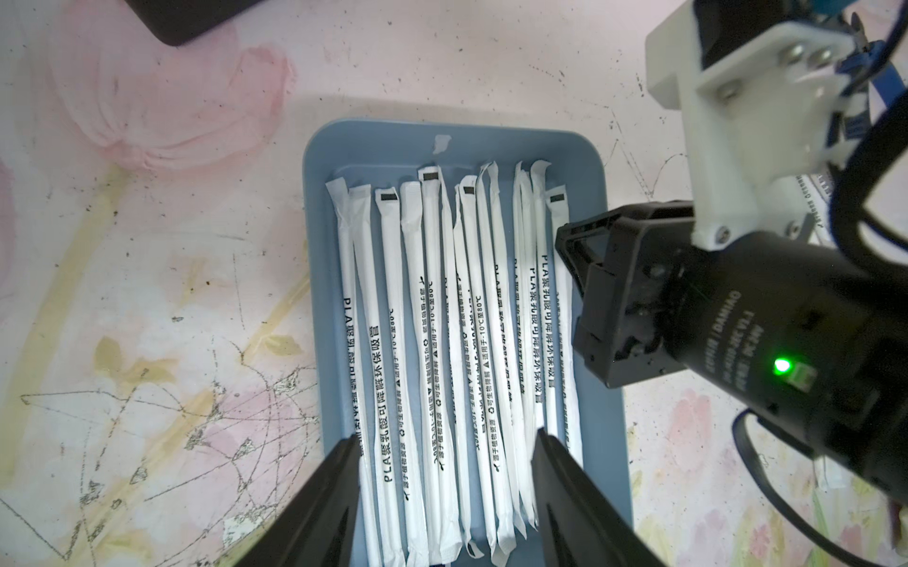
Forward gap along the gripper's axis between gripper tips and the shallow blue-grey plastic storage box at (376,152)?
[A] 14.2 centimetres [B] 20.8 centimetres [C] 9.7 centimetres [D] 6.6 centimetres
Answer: [A] 14.2 centimetres
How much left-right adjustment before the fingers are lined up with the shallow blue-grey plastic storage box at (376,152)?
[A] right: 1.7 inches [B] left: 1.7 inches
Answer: [B] left: 1.7 inches
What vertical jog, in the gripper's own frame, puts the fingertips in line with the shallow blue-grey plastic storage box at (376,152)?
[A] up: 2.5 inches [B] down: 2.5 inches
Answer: [A] up: 2.5 inches
